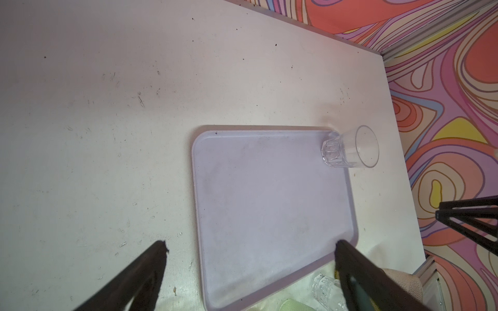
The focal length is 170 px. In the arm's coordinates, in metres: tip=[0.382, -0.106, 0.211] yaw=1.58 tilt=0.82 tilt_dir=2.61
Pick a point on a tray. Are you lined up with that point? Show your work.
Tray: pixel (275, 207)
Where the gripper would land if lowered vertically: (186, 214)
Gap right in the picture ≈ 0.163 m
Gap up in the picture ≈ 0.002 m
Picture right, in the arm's axes = (cos(yaw), sin(yaw)) = (cos(1.58), sin(1.58)) = (-0.009, 1.000)
Picture up, in the arm's axes = (-sin(yaw), cos(yaw)) = (-1.000, -0.009)
Move = gap right × picture right + gap up × picture up = 0.163 × (-0.009, 1.000) + 0.002 × (-1.000, -0.009) = (-0.003, 0.163) m
Goal = tip + move = (0.382, -0.106) + (-0.003, 0.163) = (0.379, 0.057) m
Length of the move = √((-0.003)² + 0.163²) = 0.163 m
Lined up (within 0.02 m)? 0.163 ≥ 0.02, so no
